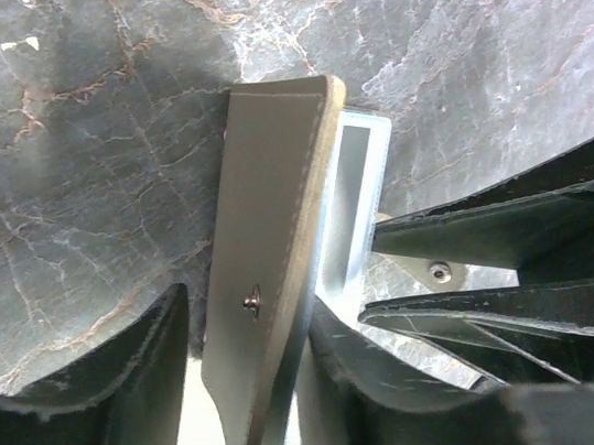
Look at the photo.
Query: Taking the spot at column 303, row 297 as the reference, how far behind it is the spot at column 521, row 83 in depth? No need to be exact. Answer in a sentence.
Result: Measured from the camera, the spot at column 521, row 83 sits behind the spot at column 303, row 297 by 7 in.
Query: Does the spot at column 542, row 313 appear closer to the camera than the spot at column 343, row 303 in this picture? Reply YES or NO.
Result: YES.
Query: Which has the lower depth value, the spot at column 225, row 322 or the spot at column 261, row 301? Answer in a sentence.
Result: In this photo, of the spot at column 225, row 322 and the spot at column 261, row 301, the one closer to the camera is the spot at column 261, row 301.
